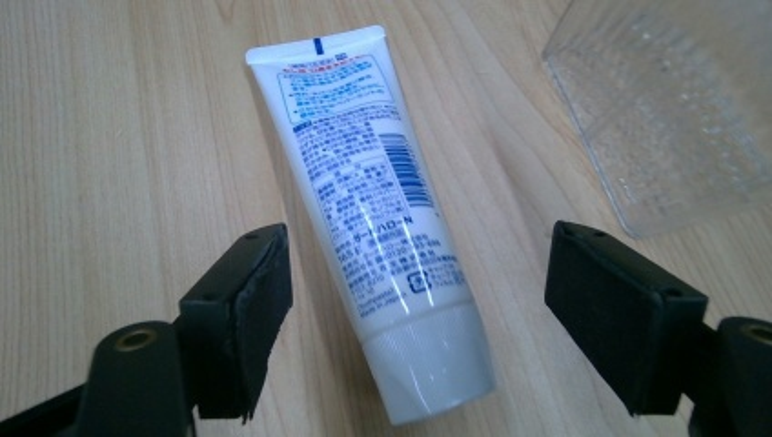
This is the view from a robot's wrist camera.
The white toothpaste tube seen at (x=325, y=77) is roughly 4.0 centimetres across.
